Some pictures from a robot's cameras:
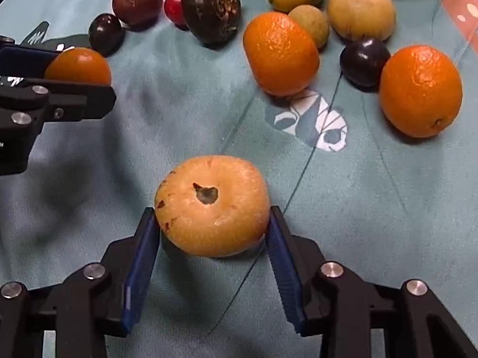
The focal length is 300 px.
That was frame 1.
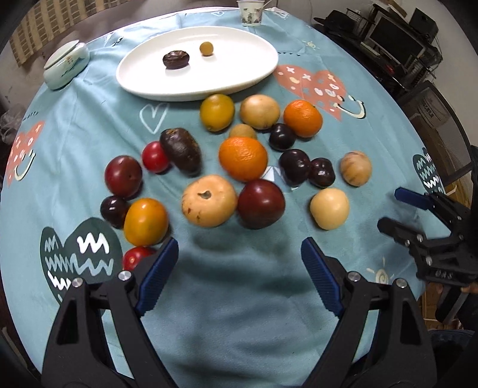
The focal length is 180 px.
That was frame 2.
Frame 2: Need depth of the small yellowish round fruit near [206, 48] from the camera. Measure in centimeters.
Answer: Approximately 23.8 cm
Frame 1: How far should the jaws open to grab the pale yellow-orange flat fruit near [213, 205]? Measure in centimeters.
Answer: Approximately 4.5 cm
